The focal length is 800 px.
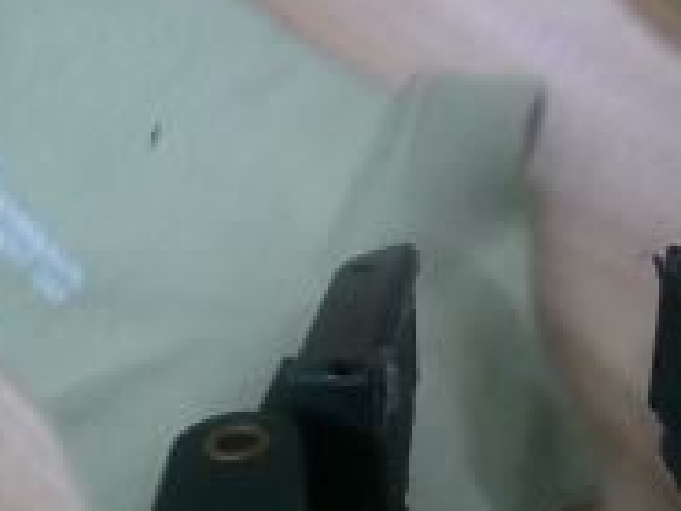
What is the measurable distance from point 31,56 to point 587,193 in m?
0.11

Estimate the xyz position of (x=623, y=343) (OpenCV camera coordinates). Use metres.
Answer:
(0.045, 0.014, 0.121)

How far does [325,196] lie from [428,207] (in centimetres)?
3.0

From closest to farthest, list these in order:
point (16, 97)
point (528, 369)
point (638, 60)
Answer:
1. point (528, 369)
2. point (638, 60)
3. point (16, 97)

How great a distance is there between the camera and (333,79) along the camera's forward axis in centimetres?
14.6

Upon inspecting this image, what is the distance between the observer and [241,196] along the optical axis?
0.473 ft

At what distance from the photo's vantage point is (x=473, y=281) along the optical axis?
113mm

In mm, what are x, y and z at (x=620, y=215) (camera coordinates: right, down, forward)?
(46, -7, 127)

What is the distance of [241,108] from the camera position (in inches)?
5.88

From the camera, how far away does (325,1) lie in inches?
5.96

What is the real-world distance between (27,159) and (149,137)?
0.02m

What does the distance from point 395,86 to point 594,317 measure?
0.176ft

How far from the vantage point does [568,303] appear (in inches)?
4.79

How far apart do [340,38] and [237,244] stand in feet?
0.14

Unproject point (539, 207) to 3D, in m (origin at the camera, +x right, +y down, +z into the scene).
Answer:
(0.033, -0.008, 0.129)

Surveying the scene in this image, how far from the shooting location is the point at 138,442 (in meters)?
0.13

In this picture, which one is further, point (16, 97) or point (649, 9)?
point (16, 97)

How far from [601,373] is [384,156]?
48 millimetres

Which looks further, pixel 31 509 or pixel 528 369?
pixel 31 509

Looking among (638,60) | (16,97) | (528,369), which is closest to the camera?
(528,369)

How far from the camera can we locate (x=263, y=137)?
14.7cm

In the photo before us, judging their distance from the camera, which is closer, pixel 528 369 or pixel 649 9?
pixel 528 369

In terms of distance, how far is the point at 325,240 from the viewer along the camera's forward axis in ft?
0.43
